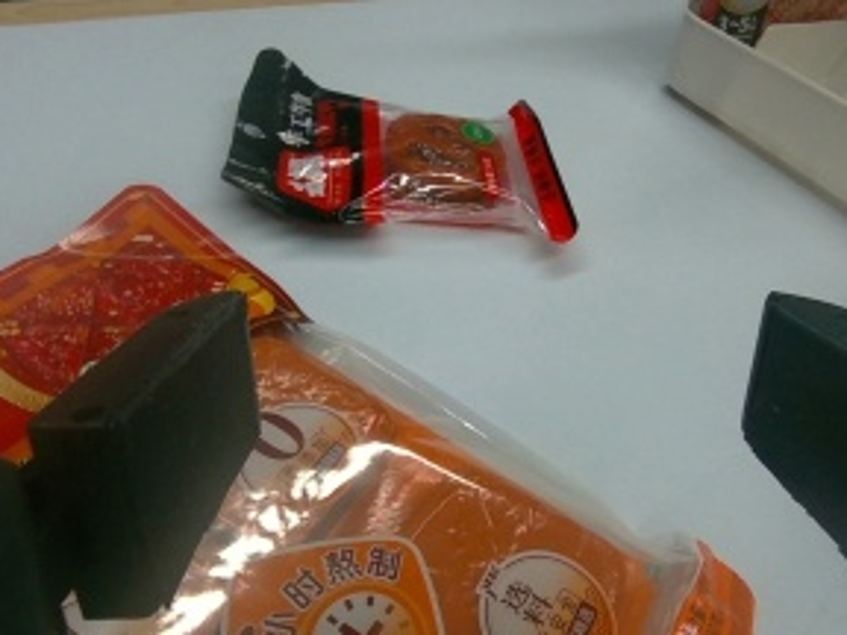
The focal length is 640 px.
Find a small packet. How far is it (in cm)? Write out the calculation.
Location: (404, 151)
Endpoints: (235, 123), (566, 193)
Span in the image = √((566 - 235)² + (193 - 123)²) = 338 px
Actual span ≈ 15.3 cm
Distance from the camera = focal length · actual span / span in the image = 640 · 15.3 / 338 = 29.0 cm
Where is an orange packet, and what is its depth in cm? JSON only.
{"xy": [430, 589], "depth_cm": 16.0}
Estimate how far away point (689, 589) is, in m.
0.184
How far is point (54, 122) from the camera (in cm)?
28.9
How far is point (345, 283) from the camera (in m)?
0.257
